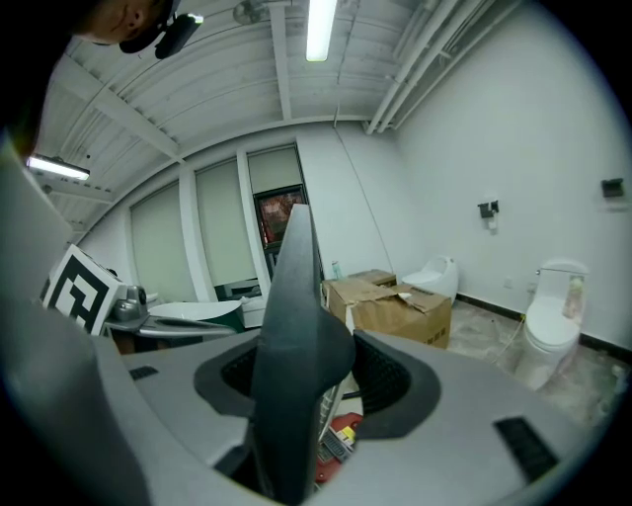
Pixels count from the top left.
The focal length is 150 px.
Question: Which one is deeper in the image, the point at (x=291, y=312) or the point at (x=431, y=239)?
A) the point at (x=431, y=239) B) the point at (x=291, y=312)
Answer: A

Question: What's the z-distance of the nozzle @ (x=292, y=337) from the camera?
A) 4 centimetres B) 2 centimetres C) 7 centimetres
Answer: C

Question: Identify the one closer to the camera: the point at (x=371, y=175) or the point at (x=296, y=392).
A) the point at (x=296, y=392) B) the point at (x=371, y=175)
Answer: A

Question: I'm wondering how far the nozzle @ (x=292, y=337) is from the point at (x=371, y=175).
A) 328 centimetres B) 223 centimetres
Answer: B

Question: For this image, is the point at (x=200, y=180) less than 70 centimetres away from the camera?
A) No B) Yes
Answer: A

Question: How far away from the viewer does the point at (x=351, y=324) sit?
A) 159 centimetres B) 74 centimetres
Answer: B

Question: What's the as-the-crow-flies distance from the point at (x=200, y=180) to the point at (x=296, y=392)?
A) 64 centimetres B) 132 centimetres C) 31 centimetres D) 271 centimetres
Answer: D

